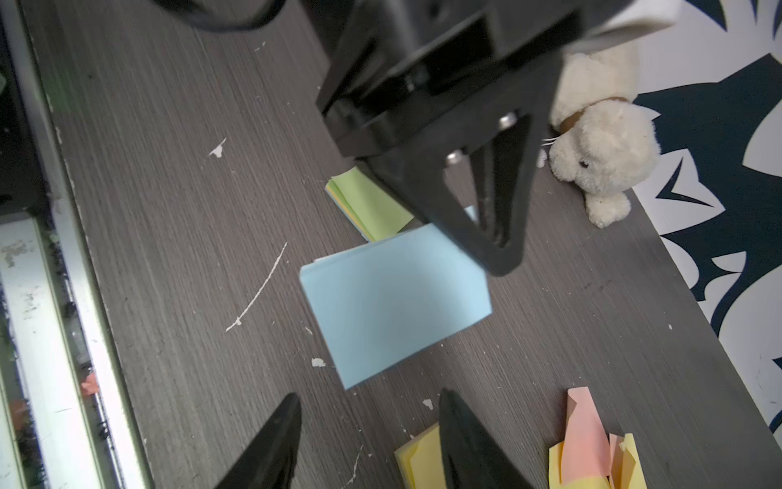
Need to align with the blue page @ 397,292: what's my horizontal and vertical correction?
Right by 0.8 centimeters, up by 2.1 centimeters
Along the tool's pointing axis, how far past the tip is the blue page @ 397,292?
~3.2 centimeters
